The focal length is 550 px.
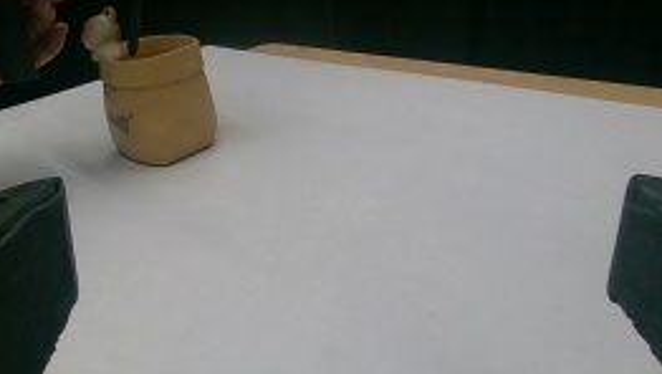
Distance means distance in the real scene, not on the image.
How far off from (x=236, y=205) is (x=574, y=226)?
17.9cm

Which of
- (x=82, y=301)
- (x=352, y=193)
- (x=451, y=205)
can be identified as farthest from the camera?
(x=352, y=193)

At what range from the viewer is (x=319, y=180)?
0.341 meters

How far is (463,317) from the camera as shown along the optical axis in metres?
0.226

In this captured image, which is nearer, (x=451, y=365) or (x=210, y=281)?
(x=451, y=365)

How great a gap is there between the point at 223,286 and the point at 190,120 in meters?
0.161

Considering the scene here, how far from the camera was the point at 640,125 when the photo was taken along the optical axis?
372 mm

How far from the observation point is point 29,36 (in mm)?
343

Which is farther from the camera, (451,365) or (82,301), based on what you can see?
(82,301)

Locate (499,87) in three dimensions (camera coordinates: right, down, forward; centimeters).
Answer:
(13.9, -8.3, 46.4)

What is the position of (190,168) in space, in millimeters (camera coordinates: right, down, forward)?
(-98, -13, 375)

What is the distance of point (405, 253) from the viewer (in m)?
0.267

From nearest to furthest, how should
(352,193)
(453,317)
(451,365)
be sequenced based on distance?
(451,365) < (453,317) < (352,193)

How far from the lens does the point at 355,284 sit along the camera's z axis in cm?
24.9

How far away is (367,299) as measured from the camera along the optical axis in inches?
9.42

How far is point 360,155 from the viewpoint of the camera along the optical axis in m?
0.368

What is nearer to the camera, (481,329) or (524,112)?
(481,329)

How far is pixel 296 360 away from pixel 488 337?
73mm

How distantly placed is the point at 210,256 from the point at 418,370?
12.2cm

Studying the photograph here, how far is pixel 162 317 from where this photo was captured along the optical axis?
9.38 inches

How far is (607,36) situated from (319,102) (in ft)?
4.734

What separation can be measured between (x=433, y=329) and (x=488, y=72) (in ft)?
1.269

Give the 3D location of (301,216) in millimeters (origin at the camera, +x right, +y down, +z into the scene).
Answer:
(-17, 16, 306)
